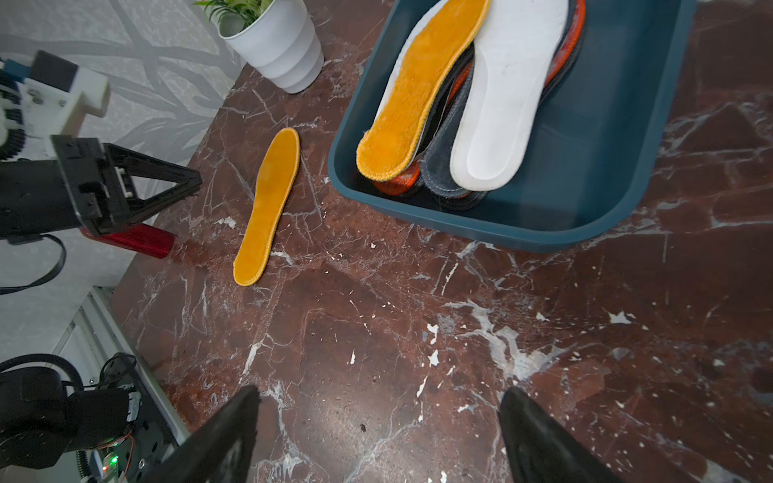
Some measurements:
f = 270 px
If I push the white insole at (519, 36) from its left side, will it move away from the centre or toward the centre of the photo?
Away from the centre
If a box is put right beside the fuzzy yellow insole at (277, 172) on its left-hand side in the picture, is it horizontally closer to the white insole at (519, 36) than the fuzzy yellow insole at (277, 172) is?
No
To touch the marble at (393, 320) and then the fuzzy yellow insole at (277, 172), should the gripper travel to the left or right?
Left
